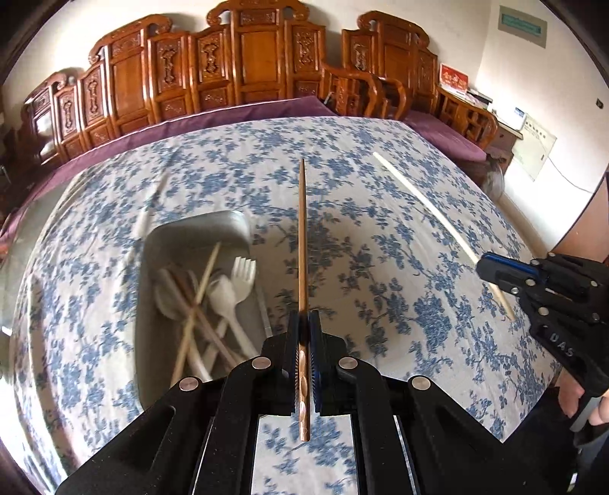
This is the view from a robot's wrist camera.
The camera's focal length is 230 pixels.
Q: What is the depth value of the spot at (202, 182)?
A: I'd say 36.5 cm.
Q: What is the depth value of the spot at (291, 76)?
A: I'd say 93.1 cm.
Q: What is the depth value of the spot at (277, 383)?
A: I'd say 7.5 cm.
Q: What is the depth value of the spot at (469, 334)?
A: I'd say 22.5 cm.
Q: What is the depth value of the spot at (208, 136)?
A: I'd say 48.2 cm.
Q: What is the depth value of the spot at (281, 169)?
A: I'd say 39.2 cm.
